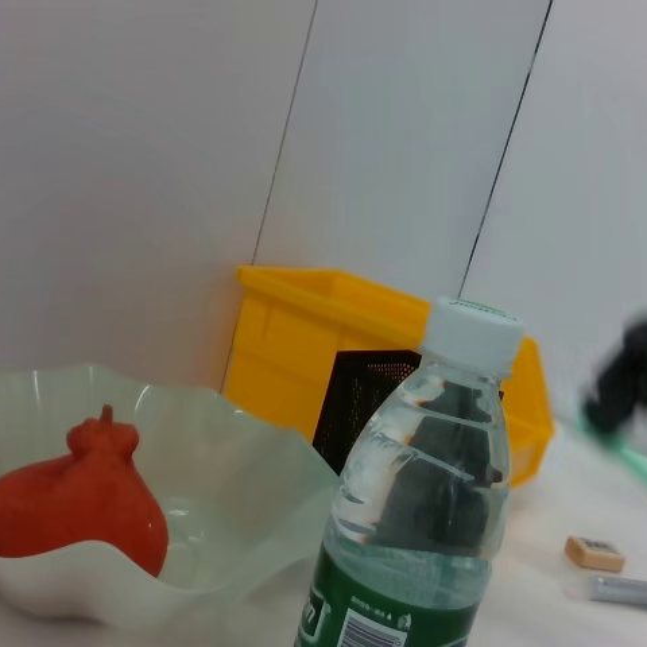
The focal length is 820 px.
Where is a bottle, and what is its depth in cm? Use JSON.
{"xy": [415, 526], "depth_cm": 26.6}
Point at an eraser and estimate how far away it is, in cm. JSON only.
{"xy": [589, 553], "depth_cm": 53.5}
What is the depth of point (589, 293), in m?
0.905
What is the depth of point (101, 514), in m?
0.336
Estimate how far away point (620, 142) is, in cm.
88.1
